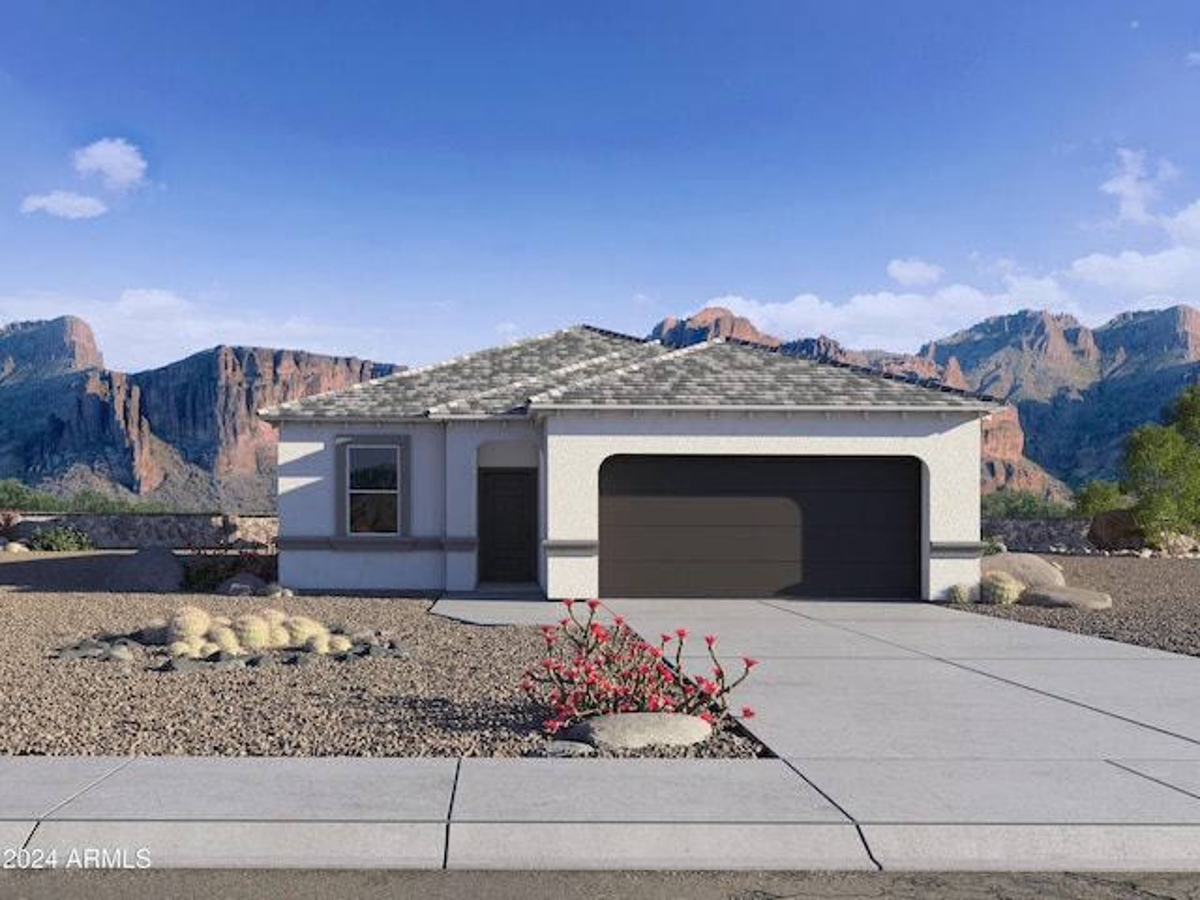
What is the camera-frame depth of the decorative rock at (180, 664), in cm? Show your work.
Edges: (164, 663), (204, 665)
True size across the line of sight ≈ 37.7 cm
Apparent size = √((204 − 164)² + (665 − 663)²) = 40 px
Focal length ≈ 1010 px
Depth = focal length × true size / apparent size = 1010 × 37.7 / 40 = 951.9 cm
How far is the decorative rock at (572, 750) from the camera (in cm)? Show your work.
Edges: (544, 749), (595, 749)
True size across the line of sight ≈ 31.9 cm
Apparent size = 595 − 544 = 51 px
Depth = focal length × true size / apparent size = 1010 × 31.9 / 51 = 631.7 cm
